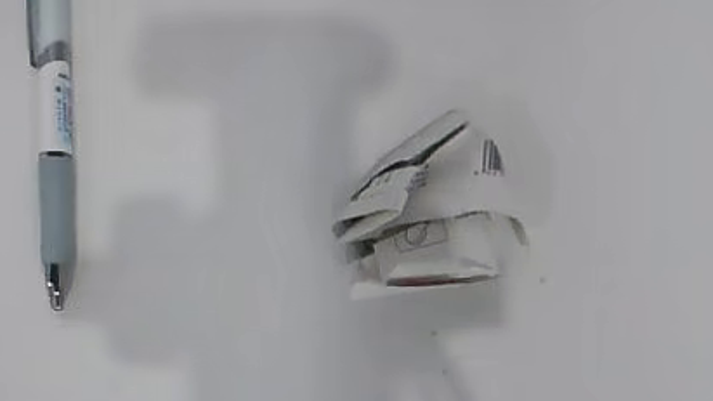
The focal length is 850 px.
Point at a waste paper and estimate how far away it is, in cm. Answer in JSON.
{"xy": [431, 217], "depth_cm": 27.3}
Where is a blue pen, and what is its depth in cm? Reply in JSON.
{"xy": [51, 111], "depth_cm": 29.1}
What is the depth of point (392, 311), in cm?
28.3
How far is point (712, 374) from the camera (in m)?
0.27
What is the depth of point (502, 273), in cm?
28.1
